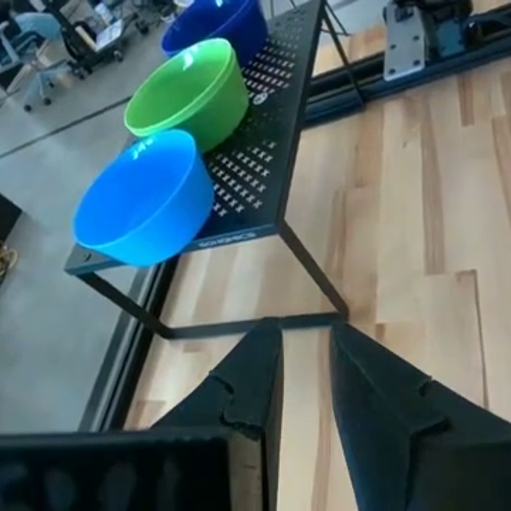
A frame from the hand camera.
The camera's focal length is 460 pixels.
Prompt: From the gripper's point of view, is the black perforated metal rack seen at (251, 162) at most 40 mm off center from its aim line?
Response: yes

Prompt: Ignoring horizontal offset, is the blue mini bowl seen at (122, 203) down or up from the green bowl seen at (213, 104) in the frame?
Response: down

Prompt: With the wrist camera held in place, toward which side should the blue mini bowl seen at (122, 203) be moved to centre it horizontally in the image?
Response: right

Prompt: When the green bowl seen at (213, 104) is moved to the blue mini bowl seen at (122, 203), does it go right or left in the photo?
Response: left

